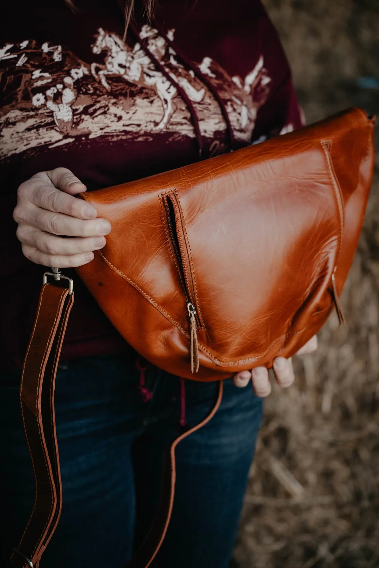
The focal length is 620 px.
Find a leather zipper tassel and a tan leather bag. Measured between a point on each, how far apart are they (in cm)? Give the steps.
Leather zipper tassel: pixel (193, 340), depth ~ 60.3 cm
Tan leather bag: pixel (234, 250), depth ~ 60.0 cm
Offset in the image plane ~ 9.6 cm
Depth offset = 60.3 - 60.0 = 0.3 cm
Total distance = sqrt(offset in the image plane**2 + depth offset**2) = sqrt(9.6**2 + 0.3**2) = 9.6 cm
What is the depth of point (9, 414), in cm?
66.3
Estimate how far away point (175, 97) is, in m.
0.648
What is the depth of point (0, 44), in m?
0.603
